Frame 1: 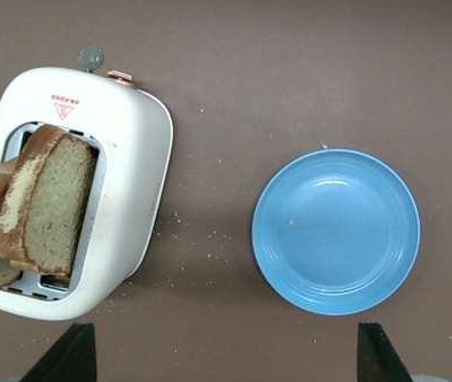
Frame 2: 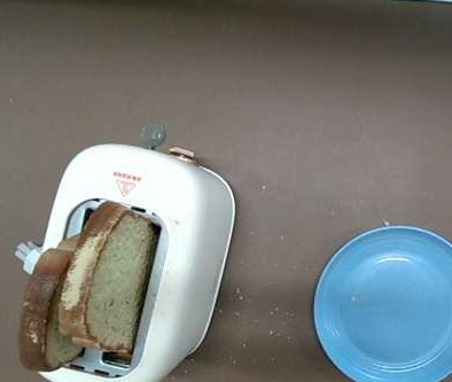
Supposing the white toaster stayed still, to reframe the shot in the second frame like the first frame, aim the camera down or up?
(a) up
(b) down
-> b
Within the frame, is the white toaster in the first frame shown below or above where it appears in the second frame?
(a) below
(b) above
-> b
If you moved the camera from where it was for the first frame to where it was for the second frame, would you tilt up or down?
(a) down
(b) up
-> b
